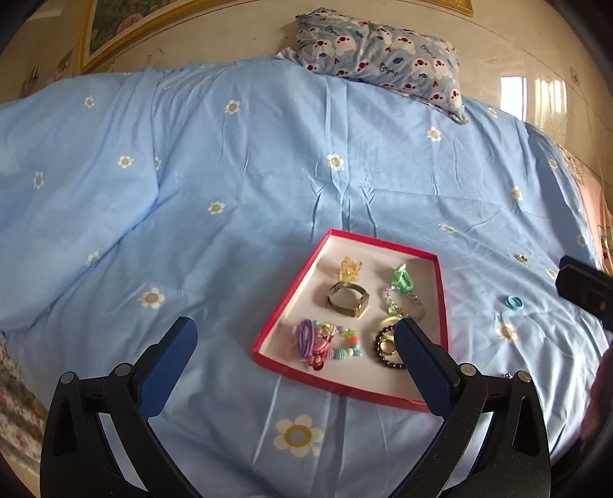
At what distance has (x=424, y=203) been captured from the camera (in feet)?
1.769

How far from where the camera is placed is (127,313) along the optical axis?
12.22 inches

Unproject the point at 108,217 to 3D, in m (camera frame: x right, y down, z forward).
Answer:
(-0.476, -0.088, 0.458)

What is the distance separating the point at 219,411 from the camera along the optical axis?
20.0cm

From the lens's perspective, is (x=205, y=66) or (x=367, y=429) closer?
(x=367, y=429)

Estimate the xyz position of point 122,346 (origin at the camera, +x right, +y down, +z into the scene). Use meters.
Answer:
(-0.254, 0.139, 0.258)

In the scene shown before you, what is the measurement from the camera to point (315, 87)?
52.8 centimetres

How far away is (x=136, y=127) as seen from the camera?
1.841 ft

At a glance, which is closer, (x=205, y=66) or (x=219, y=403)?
(x=219, y=403)

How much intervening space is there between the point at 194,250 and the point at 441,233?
538mm

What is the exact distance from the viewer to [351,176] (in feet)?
1.835

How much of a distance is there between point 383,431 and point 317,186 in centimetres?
52.7

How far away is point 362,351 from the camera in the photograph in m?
0.251

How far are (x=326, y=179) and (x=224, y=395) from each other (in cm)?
50.6

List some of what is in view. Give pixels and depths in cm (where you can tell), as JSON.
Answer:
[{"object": "watch", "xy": [347, 301], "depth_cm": 32.2}, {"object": "blue ring", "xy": [513, 303]}, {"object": "patterned pillow", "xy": [383, 58], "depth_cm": 44.9}, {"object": "yellow clip", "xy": [349, 268], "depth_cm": 34.7}, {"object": "shallow red tray", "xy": [286, 303], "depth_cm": 29.2}]

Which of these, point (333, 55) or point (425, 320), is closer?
point (425, 320)

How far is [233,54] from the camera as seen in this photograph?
64.8 cm

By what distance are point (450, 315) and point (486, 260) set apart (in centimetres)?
20.3
